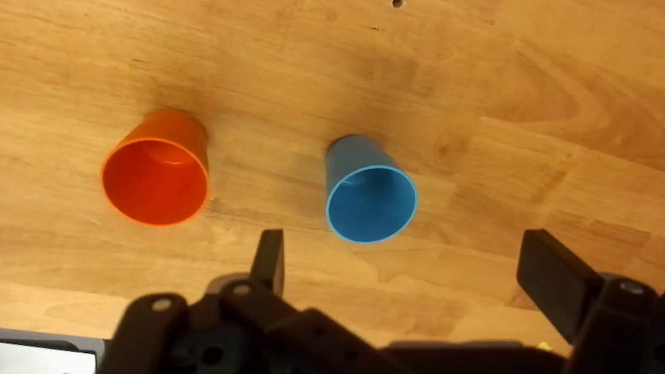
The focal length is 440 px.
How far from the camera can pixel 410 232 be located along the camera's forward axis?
19.38 inches

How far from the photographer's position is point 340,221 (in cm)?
39.1

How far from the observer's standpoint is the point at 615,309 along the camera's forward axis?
102mm

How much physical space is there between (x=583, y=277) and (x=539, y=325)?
1.819 ft

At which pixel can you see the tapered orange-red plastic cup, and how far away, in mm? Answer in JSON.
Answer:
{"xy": [156, 167], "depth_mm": 404}

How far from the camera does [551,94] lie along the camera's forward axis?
428 millimetres

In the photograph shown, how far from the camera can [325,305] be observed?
534mm

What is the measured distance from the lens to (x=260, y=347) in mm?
97

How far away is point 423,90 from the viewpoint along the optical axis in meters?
0.408

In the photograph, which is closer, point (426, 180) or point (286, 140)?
point (286, 140)

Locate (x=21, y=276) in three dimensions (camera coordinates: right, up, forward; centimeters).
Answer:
(-32.5, -9.4, 45.4)

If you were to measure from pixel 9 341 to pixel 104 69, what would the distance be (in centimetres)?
81.4

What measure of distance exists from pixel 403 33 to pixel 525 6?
10.7cm

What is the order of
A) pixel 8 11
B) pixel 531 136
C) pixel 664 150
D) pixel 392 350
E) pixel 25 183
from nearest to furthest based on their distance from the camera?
pixel 392 350 < pixel 8 11 < pixel 25 183 < pixel 531 136 < pixel 664 150

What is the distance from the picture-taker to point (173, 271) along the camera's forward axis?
0.476 m

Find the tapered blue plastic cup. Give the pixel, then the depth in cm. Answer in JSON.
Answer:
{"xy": [370, 190], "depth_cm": 43.0}

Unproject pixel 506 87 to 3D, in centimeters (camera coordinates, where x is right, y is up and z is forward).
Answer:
(16.2, 9.3, 41.8)

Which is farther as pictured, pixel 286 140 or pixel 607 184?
pixel 607 184

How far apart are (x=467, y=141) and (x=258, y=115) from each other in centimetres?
20.7
